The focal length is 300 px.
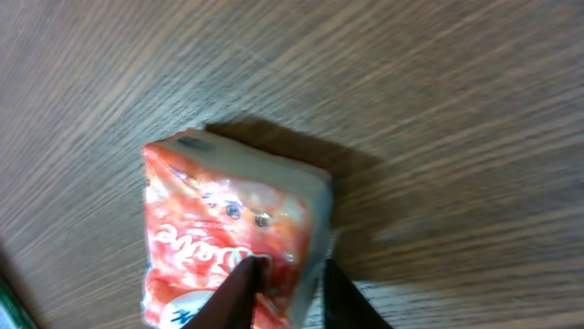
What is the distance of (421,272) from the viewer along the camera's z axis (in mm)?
87

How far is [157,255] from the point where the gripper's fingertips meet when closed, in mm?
43

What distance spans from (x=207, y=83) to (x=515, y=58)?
0.283 ft

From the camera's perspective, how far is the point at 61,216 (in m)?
0.161

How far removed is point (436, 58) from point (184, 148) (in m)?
0.074

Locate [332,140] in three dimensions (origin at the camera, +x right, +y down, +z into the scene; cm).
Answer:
(1.3, -0.7, 8.8)

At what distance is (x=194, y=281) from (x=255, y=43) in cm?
7.6

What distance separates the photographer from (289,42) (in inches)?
3.38

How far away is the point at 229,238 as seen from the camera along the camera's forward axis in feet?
0.278

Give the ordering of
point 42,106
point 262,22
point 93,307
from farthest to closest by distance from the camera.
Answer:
1. point 93,307
2. point 42,106
3. point 262,22

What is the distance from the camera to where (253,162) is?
8.9 cm

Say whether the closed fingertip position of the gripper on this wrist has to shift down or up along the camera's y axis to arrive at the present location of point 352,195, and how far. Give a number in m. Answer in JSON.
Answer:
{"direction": "up", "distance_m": 0.025}

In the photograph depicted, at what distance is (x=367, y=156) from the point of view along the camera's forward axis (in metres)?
0.085

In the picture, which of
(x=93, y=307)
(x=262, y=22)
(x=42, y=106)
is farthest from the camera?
(x=93, y=307)

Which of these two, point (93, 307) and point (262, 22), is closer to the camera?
point (262, 22)

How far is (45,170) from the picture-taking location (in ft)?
0.513

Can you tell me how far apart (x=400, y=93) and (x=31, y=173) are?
0.194 m

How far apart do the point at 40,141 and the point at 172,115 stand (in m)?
0.095

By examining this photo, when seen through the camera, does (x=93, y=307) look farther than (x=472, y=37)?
Yes

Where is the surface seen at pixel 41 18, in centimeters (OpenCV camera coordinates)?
(-10.8, -6.3, 12.8)

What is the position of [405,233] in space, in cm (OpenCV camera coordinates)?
(3.4, 2.0, 8.6)

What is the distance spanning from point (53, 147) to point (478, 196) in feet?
0.604

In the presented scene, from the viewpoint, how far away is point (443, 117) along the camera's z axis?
7.5cm

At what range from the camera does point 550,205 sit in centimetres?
7.0

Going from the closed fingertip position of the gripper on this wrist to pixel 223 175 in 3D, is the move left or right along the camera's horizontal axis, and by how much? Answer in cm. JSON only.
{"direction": "left", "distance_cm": 1.8}

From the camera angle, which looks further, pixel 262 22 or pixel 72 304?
pixel 72 304

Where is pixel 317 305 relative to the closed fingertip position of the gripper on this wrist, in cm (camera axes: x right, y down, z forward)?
(1.0, 1.6, 1.0)
